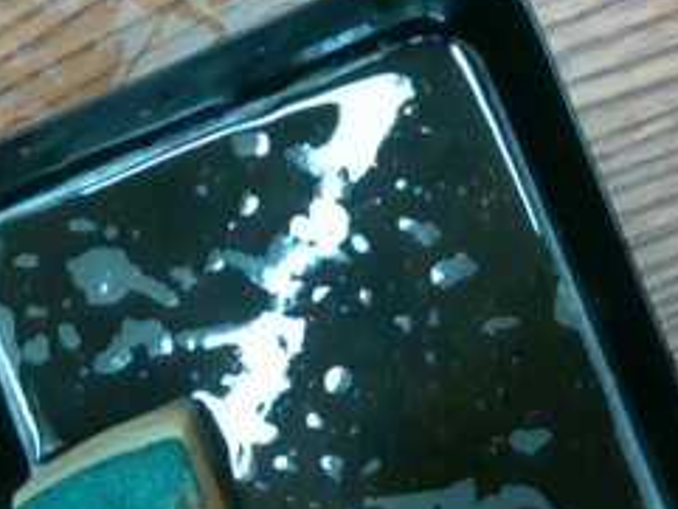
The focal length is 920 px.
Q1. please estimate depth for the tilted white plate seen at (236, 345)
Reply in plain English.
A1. I can't see the tilted white plate here.

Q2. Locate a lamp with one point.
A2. I can't answer that: there isn't a lamp in the photo.

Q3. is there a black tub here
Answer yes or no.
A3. Yes

